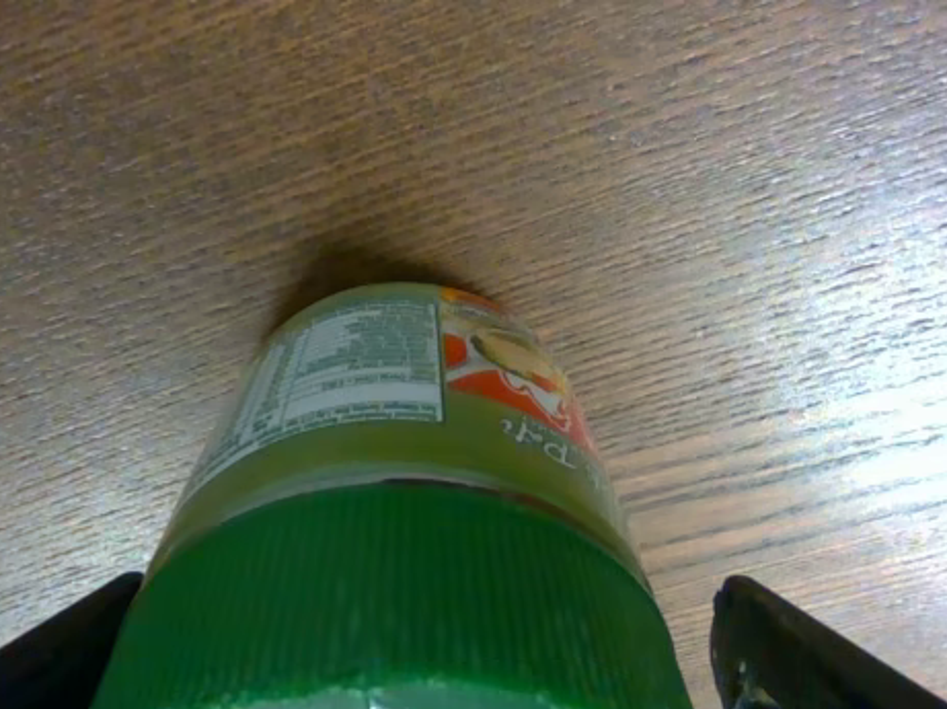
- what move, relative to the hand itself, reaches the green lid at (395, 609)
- 0.003 meters left / 0.026 meters up / 0.026 meters back.
